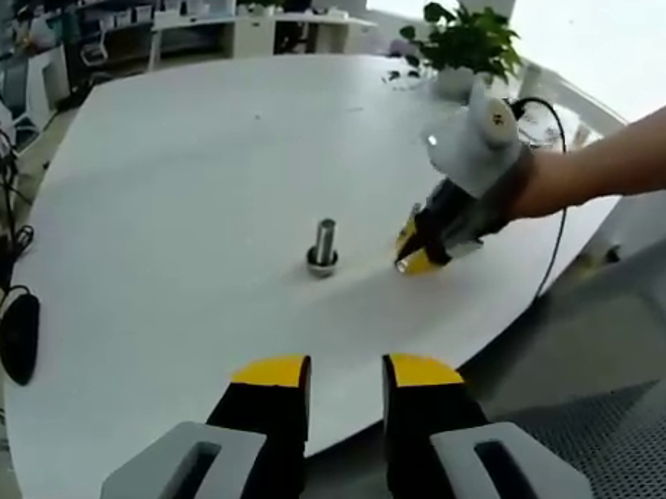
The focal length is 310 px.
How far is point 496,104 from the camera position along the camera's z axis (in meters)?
0.175

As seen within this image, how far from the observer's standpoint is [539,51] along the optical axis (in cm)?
198.3

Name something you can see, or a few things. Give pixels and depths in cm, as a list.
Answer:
- stud (324,248): 31.8 cm
- desk (178,156): 47.0 cm

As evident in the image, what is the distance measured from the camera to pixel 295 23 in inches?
114.70

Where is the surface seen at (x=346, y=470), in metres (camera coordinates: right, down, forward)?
(0.009, 0.186, 0.209)

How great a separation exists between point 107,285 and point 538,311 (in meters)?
0.538

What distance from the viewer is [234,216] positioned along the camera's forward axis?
391 millimetres

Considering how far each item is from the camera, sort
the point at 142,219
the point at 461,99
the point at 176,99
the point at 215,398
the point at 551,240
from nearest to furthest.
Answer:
the point at 215,398 → the point at 142,219 → the point at 551,240 → the point at 176,99 → the point at 461,99

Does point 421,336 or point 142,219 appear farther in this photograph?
point 142,219

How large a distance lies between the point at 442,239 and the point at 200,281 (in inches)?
10.19

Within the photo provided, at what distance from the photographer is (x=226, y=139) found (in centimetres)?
52.4

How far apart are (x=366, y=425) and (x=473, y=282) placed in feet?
0.733

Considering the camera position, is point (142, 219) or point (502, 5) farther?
point (502, 5)

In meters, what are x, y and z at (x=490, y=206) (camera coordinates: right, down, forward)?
(0.133, -0.034, 0.234)

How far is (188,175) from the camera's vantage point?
1.436 feet

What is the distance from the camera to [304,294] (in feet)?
1.067

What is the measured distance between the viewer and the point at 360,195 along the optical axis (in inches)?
17.77

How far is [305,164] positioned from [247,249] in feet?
0.673
